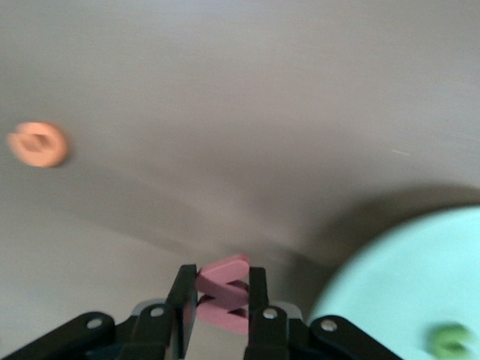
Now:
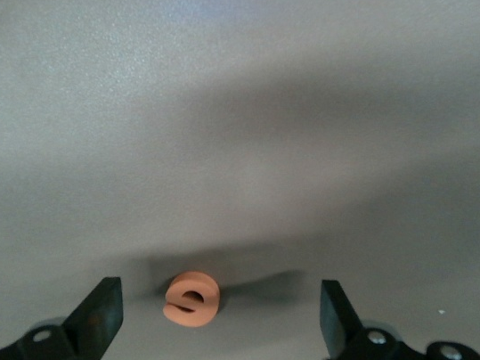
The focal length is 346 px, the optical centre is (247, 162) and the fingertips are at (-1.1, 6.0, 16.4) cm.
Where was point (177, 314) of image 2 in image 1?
[19, 145]
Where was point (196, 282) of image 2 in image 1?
[50, 133]
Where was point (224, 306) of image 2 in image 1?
[60, 166]
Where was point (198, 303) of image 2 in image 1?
[40, 147]
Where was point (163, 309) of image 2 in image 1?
[7, 134]
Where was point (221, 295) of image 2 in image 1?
[65, 156]
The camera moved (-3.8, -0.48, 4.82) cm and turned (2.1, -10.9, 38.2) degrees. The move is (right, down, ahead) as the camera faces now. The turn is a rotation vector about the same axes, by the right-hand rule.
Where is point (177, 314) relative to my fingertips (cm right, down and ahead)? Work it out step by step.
Match in image 1: (19, 145)
Lens distortion: small
Corrected for the turn = (19, 145) rotated by (-2.1, 10.9, -38.2) degrees = (136, 270)
Shift in y = 270 - 314 = -44 px
Pixels from centre = 270 - 162 = 108 px
Depth = (focal length * move down - pixels from centre * move ahead) / shift = (346 * (-0.48) - 108 * 4.82) / (-44) = (-166.08 - 520.56) / (-44) = -686.64 / (-44) = 15.6 cm
Right of the camera = (x - centre x) * depth / focal length = (177 - 247) * 15.6 / 346 = -3.2 cm
Down from the camera = (y - centre y) * depth / focal length = (314 - 162) * 15.6 / 346 = 6.9 cm
From the fingertips = (right, down, depth) - fingertips = (-3.2, 6.9, 15.6) - (-1.1, 6.0, 16.4) = (-2.1, 0.9, -0.8) cm
Between the fingers? maybe
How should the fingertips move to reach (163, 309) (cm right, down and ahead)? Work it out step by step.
Match in image 1: (7, 134)
Lens distortion: small
Corrected for the turn = (7, 134) rotated by (-2.1, 10.9, -38.2) degrees = (123, 268)
Shift in y = 268 - 309 = -41 px
Pixels from centre = 268 - 162 = 106 px
Depth = (focal length * move down - pixels from centre * move ahead) / shift = (346 * (-0.48) - 106 * 4.82) / (-41) = (-166.08 - 510.92) / (-41) = -677 / (-41) = 16.5 cm
Right of the camera = (x - centre x) * depth / focal length = (163 - 247) * 16.5 / 346 = -4.0 cm
Down from the camera = (y - centre y) * depth / focal length = (309 - 162) * 16.5 / 346 = 7.0 cm
From the fingertips = (right, down, depth) - fingertips = (-4.0, 7.0, 16.5) - (-1.1, 6.0, 16.4) = (-2.9, 1.0, 0.1) cm
Between the fingers? maybe
